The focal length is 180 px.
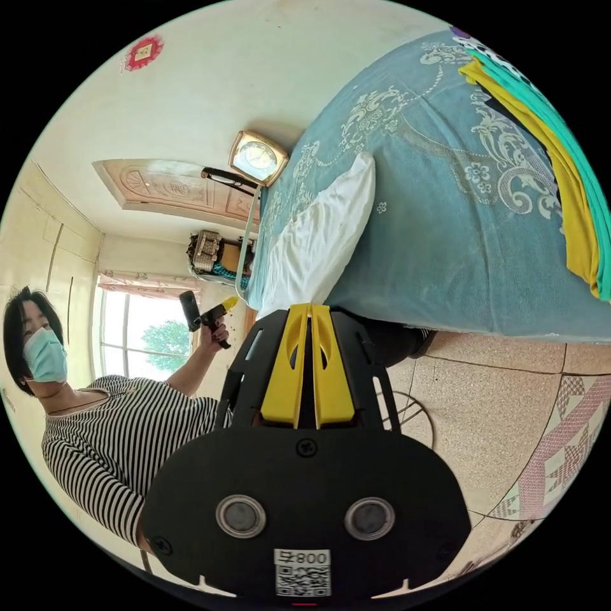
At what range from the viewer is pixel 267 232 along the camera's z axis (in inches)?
36.94

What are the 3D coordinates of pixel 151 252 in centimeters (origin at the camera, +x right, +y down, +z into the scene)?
(-258.7, -98.3, 221.9)

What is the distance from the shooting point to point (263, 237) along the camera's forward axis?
38.99 inches

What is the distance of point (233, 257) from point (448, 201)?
258.7cm

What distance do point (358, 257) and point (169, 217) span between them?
2508mm

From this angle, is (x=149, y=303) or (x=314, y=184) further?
(x=149, y=303)

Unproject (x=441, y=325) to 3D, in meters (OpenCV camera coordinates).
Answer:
(0.190, 0.020, 0.212)

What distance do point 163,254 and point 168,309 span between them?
94.3 cm

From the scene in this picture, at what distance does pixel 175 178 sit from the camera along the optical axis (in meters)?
1.096

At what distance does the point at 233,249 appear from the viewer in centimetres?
235.5

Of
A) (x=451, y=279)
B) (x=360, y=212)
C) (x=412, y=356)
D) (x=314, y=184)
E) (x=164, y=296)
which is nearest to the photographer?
(x=451, y=279)

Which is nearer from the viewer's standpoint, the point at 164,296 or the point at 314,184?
the point at 314,184

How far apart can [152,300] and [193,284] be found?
35.33 inches

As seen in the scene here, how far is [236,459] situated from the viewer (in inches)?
1.58

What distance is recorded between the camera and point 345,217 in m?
0.338

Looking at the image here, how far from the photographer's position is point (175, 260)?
244.2 centimetres

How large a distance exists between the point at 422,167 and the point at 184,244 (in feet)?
10.999

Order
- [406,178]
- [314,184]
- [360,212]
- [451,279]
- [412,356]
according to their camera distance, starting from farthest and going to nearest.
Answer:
[412,356]
[314,184]
[360,212]
[406,178]
[451,279]

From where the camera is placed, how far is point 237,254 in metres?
2.392

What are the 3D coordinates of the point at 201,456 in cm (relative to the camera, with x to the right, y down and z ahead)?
(-3.3, 4.5, 3.9)

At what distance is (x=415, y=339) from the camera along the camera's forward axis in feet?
1.918

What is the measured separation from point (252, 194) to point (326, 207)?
126.7cm

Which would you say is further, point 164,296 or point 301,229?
point 164,296
